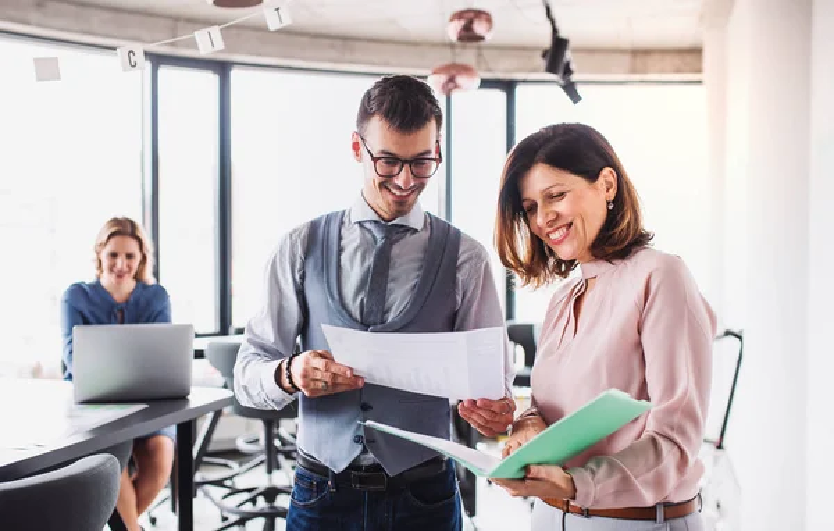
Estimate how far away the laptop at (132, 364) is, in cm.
216.4
